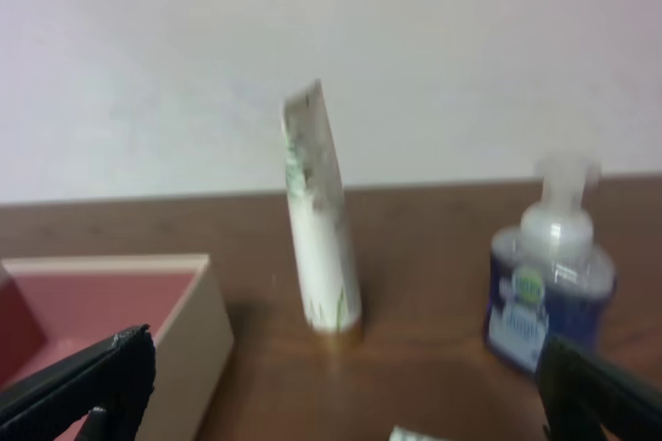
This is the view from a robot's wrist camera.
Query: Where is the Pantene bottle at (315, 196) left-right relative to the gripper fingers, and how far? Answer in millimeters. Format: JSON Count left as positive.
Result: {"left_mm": 18}
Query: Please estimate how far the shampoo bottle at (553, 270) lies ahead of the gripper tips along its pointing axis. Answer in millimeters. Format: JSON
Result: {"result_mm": 139}
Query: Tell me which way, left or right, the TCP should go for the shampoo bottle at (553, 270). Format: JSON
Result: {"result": "right"}
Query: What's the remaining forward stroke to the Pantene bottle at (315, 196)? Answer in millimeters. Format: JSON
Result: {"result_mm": 171}
